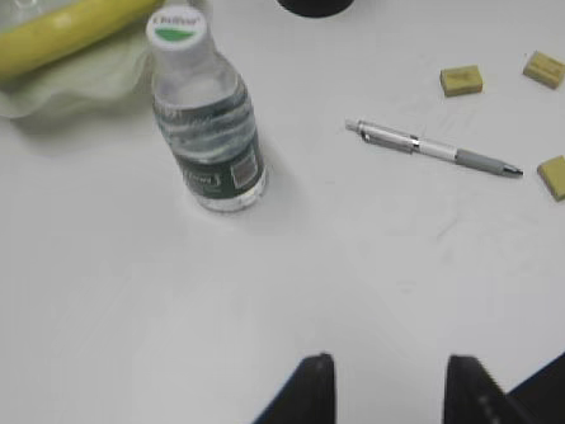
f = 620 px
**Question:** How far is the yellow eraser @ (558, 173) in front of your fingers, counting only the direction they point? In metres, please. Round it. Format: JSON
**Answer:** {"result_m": 0.38}

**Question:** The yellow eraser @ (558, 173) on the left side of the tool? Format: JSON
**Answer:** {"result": false}

